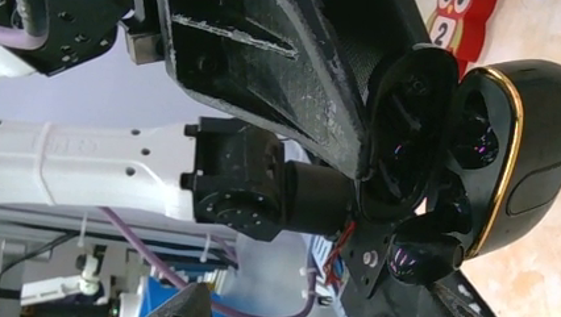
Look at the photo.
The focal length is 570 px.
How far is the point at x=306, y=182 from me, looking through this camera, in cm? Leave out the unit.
48.6
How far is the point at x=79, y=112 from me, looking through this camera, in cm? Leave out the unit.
73.9
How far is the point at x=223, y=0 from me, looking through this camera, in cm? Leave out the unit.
18.0
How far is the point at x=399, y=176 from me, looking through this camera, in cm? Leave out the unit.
14.6
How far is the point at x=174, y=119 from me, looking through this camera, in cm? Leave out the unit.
77.4
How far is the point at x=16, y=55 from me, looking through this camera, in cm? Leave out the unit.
30.5
